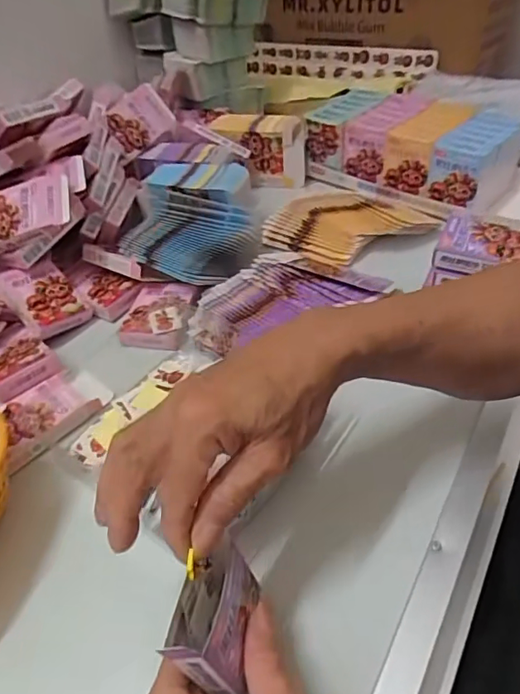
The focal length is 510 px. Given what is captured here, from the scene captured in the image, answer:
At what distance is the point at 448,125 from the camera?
0.73 m

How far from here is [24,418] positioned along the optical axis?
0.48 meters

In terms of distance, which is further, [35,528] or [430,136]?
[430,136]

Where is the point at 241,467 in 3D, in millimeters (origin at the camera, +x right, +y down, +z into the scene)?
(-10, 63, 267)

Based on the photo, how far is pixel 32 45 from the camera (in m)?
1.04

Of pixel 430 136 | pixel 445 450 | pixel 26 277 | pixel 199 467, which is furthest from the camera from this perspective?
pixel 430 136

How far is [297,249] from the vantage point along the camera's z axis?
0.67 metres

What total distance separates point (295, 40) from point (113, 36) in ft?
1.49

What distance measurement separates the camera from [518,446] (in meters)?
0.46

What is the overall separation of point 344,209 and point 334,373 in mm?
451

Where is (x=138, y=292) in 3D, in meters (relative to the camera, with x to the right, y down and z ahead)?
(-0.144, -0.064, 0.608)

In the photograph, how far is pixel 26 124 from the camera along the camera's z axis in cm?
65.6

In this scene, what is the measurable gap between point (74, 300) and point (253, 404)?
408 millimetres

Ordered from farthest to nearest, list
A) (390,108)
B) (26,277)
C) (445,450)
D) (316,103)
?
(316,103) → (390,108) → (26,277) → (445,450)

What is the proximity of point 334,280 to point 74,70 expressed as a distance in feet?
2.70

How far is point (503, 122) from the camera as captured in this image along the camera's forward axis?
0.72 metres

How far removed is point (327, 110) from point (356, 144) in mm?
79

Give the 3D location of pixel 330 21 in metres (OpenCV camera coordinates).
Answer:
(0.153, -0.706, 1.113)

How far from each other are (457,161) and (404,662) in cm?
55.2

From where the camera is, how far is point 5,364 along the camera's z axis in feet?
1.67

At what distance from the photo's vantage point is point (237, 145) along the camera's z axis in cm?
79.2

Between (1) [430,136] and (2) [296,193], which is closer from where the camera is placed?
(1) [430,136]

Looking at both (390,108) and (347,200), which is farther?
(390,108)
